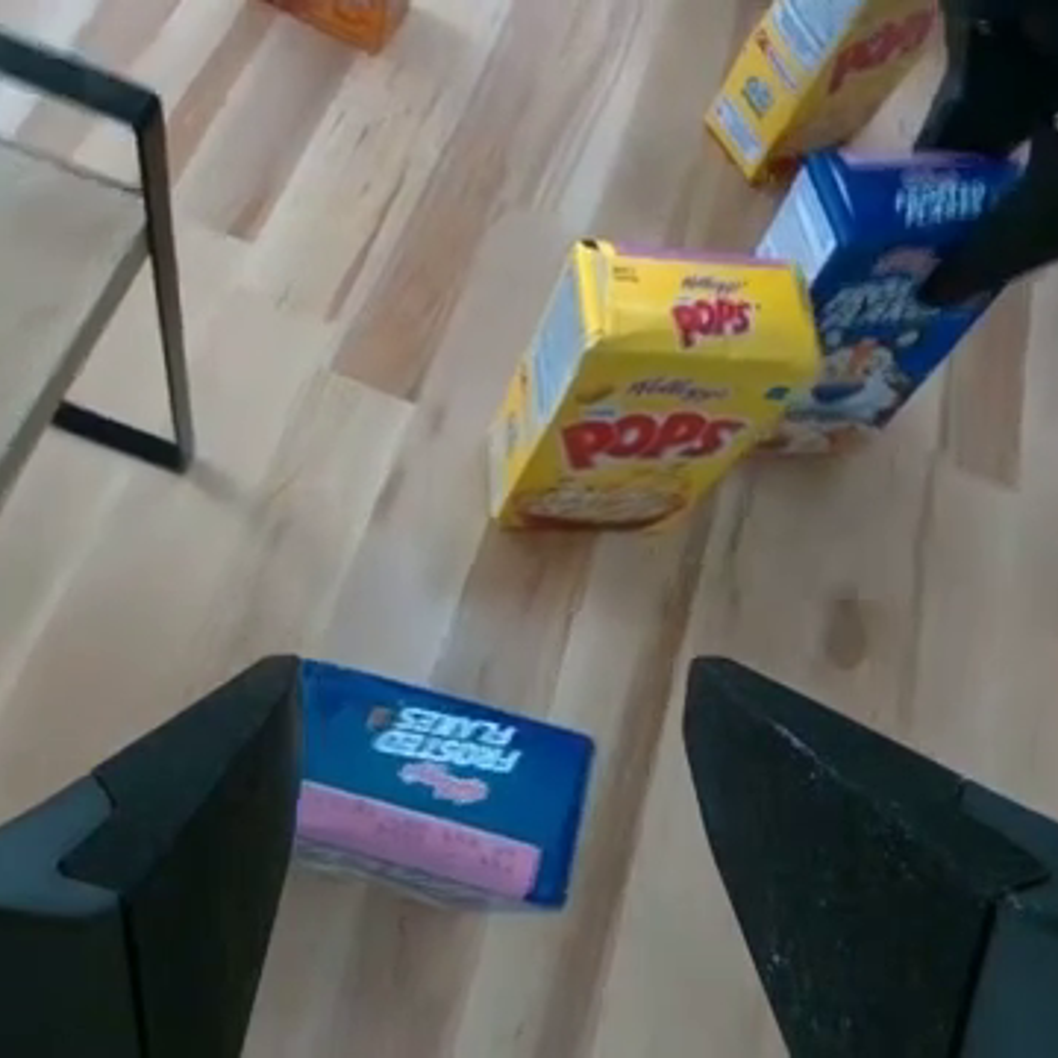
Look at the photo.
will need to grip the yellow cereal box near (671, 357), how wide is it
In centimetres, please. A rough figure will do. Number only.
9
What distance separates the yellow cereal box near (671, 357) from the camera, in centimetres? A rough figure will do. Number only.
27
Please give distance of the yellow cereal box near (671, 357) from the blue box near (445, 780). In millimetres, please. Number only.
140
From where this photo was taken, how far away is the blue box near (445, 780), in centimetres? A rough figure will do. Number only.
21
